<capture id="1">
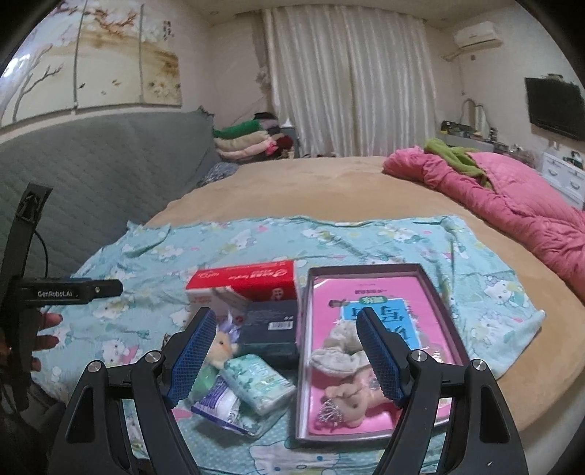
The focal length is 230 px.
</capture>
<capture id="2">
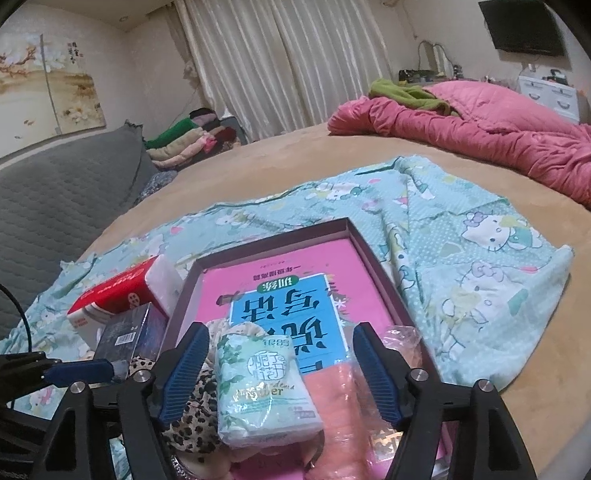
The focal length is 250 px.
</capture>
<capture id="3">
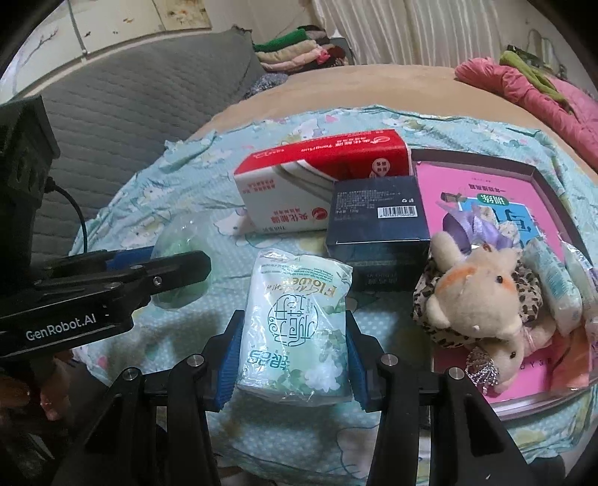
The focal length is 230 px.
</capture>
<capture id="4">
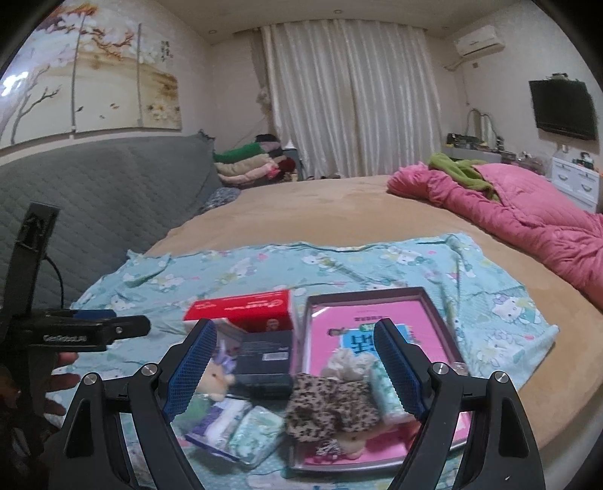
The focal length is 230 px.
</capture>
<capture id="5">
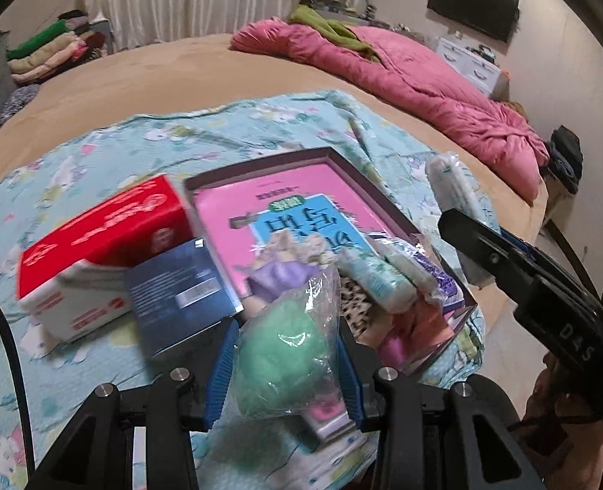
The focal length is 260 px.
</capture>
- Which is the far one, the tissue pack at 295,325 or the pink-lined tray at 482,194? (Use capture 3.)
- The pink-lined tray.
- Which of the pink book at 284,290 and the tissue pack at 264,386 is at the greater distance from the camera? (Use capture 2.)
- The pink book.
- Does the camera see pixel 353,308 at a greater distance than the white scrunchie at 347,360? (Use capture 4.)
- Yes.
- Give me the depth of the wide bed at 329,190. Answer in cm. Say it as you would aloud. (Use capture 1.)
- Ninety-three centimetres.
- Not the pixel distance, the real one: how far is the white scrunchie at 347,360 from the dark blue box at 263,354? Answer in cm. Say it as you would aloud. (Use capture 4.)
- Eleven centimetres.
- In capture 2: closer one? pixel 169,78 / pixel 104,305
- Pixel 104,305.
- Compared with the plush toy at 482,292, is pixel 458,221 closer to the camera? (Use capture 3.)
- No.
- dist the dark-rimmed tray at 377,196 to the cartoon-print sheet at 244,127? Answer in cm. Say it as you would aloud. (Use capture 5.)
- Twenty-eight centimetres.
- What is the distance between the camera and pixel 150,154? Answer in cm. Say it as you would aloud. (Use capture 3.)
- Sixty-four centimetres.
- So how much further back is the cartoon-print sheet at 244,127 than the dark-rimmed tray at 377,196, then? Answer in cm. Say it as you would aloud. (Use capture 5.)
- Eleven centimetres.
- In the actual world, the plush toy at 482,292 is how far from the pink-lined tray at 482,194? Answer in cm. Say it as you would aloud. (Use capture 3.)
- Twenty-one centimetres.
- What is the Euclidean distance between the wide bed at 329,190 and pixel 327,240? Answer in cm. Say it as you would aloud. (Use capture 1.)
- Forty-three centimetres.
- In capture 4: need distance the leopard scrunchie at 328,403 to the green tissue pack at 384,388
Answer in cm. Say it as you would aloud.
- Six centimetres.
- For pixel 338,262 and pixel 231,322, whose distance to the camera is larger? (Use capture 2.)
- Pixel 338,262.
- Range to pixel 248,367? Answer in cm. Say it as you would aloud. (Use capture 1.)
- Twenty-three centimetres.
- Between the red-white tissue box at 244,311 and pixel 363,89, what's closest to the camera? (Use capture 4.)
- The red-white tissue box at 244,311.
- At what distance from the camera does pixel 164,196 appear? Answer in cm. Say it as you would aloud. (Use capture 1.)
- One hundred six centimetres.
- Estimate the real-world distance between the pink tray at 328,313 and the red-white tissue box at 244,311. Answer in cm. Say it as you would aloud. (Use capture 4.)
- Sixteen centimetres.
